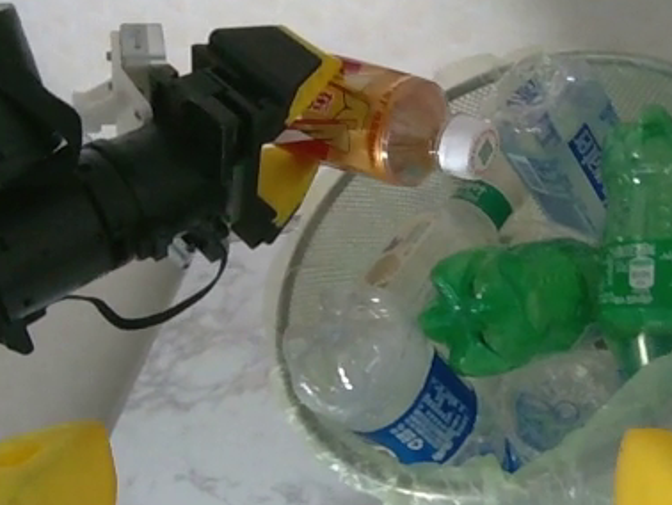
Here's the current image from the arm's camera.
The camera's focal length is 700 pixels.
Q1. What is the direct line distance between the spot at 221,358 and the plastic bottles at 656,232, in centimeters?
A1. Straight line: 63.5cm.

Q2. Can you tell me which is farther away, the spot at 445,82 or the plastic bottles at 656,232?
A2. The more distant is the spot at 445,82.

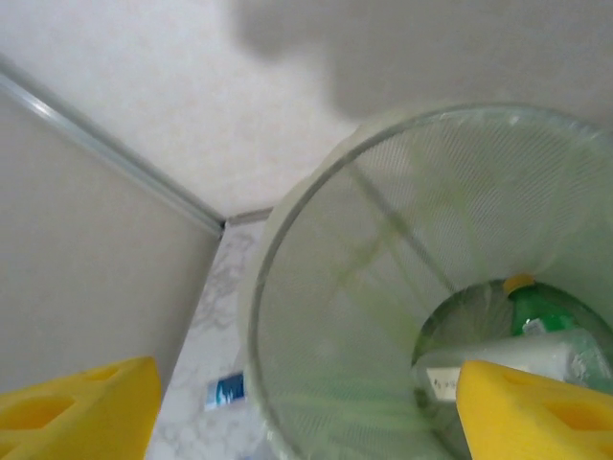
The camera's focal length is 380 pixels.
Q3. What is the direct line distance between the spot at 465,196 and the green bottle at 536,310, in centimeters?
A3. Straight line: 15.9cm.

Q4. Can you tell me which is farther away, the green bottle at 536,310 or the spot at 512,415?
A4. The more distant is the green bottle at 536,310.

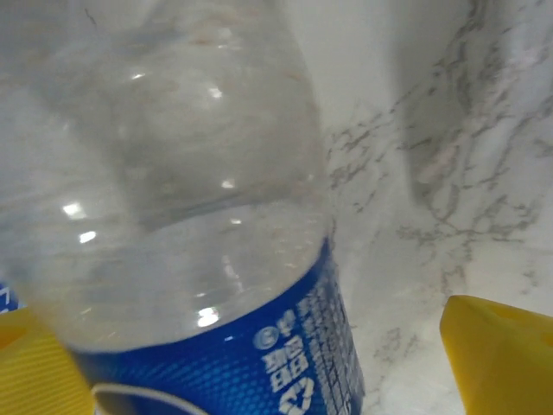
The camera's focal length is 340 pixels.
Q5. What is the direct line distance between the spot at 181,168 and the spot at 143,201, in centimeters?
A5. Straight line: 1.7cm.

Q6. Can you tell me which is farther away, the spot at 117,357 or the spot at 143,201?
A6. The more distant is the spot at 143,201.

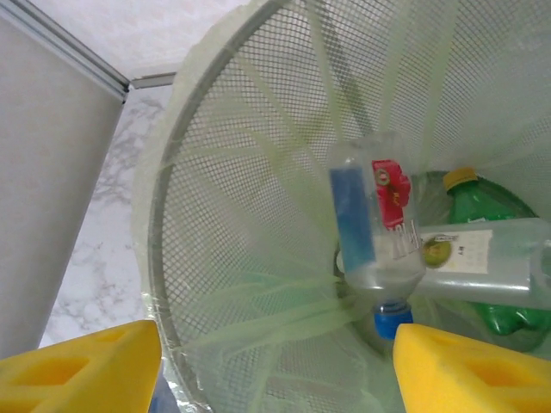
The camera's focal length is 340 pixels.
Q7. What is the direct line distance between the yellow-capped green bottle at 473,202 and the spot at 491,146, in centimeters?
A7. Straight line: 6.3cm.

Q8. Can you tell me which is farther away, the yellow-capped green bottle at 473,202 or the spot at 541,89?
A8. The more distant is the yellow-capped green bottle at 473,202.

